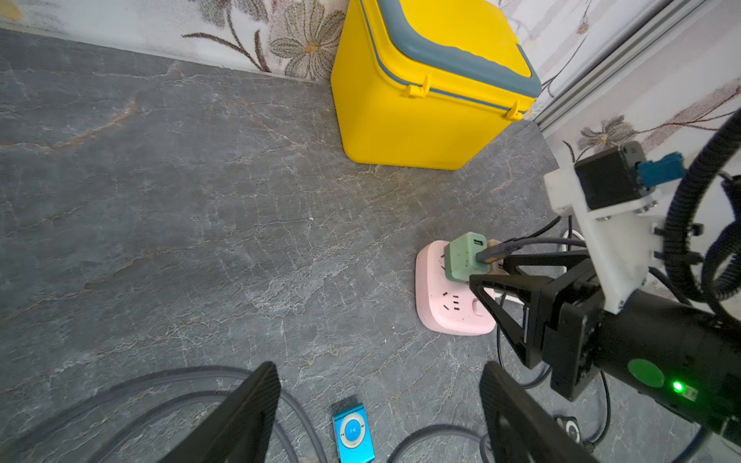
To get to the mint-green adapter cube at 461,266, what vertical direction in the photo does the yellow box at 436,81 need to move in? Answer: down
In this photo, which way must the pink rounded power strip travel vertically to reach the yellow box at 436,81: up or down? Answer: up
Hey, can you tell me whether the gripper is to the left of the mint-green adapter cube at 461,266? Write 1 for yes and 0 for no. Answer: 1
